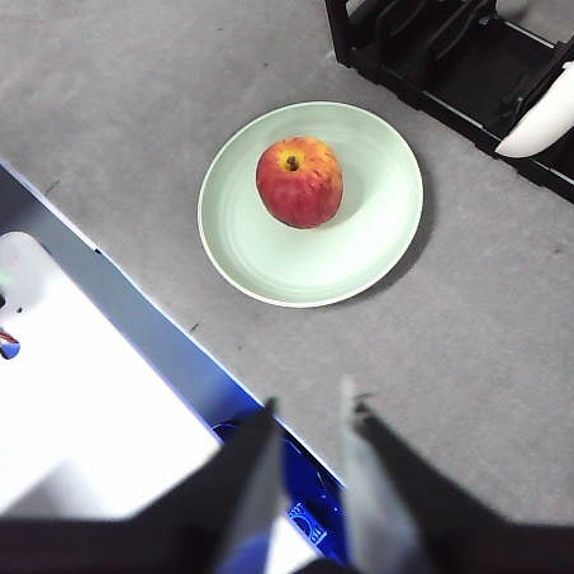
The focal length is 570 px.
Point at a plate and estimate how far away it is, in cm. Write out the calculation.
Location: (369, 204)
Endpoints: (197, 205), (422, 205)
Span in the image = 422 - 197 = 225 px
Actual span ≈ 19.7 cm
Depth = focal length · actual span / span in the image = 570 · 19.7 / 225 = 49.9 cm
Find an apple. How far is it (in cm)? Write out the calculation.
Location: (299, 181)
Endpoints: (299, 136), (299, 228)
Span in the image = 228 - 136 = 92 px
Actual span ≈ 7.4 cm
Depth = focal length · actual span / span in the image = 570 · 7.4 / 92 = 45.8 cm
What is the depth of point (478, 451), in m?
0.433
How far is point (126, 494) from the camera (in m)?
0.467
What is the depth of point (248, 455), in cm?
9.9
